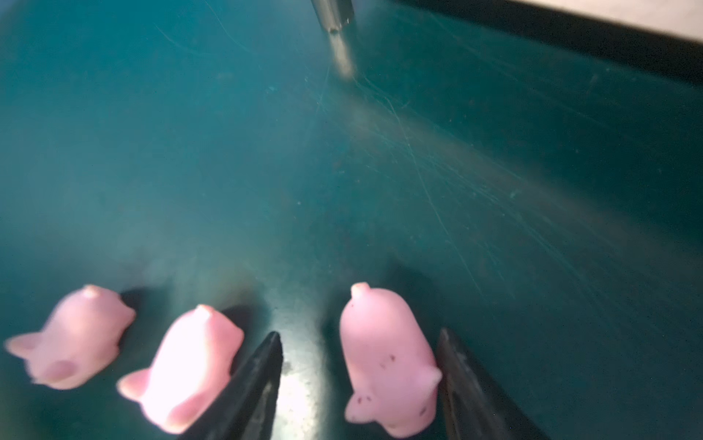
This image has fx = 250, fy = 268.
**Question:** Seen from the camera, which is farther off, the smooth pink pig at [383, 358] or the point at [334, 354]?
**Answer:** the point at [334, 354]

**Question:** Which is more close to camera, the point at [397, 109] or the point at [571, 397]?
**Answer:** the point at [571, 397]

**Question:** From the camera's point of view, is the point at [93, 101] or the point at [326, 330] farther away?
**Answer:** the point at [93, 101]

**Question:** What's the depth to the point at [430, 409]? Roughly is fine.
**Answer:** around 8 centimeters

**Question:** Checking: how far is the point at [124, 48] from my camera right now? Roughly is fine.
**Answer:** around 21 centimeters

